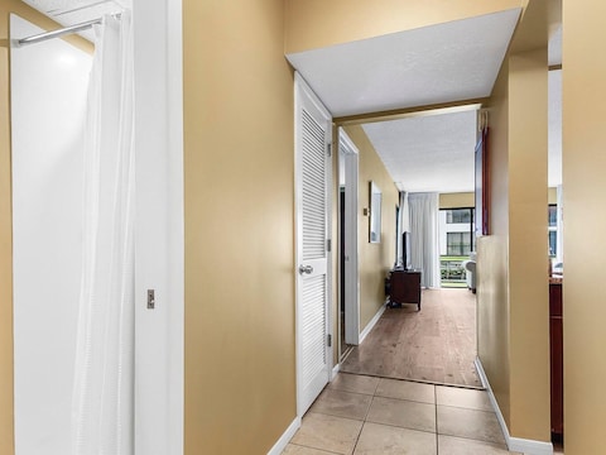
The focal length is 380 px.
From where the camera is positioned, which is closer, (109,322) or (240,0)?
(109,322)

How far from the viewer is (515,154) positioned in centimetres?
208

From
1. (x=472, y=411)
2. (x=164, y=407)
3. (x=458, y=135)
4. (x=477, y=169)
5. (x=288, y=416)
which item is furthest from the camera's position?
(x=458, y=135)

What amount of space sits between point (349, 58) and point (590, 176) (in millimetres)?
1443

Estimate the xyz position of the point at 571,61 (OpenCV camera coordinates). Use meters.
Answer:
(0.80, -0.50, 1.19)

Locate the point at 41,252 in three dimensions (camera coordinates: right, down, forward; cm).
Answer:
(-119, 11, 167)

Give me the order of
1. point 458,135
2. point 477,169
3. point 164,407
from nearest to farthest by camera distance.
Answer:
point 164,407
point 477,169
point 458,135

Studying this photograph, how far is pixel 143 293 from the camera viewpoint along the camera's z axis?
1.21 meters

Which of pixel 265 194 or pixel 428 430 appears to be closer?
pixel 265 194

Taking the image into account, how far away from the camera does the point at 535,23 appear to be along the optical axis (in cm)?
175

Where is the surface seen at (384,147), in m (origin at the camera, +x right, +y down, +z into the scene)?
(1.05, -1.05, 5.06)

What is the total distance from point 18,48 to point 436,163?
18.2ft

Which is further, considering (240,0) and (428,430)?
(428,430)

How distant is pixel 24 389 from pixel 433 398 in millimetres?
2417

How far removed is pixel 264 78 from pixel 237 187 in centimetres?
63

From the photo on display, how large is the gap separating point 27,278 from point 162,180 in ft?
3.06

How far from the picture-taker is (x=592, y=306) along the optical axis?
3.40 ft

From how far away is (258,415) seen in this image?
1.75 m

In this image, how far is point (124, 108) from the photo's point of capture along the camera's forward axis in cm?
131

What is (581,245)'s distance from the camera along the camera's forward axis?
1123mm

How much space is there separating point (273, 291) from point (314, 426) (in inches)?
37.1

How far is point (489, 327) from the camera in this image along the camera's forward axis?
2.78 m

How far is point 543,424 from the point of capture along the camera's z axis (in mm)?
2047
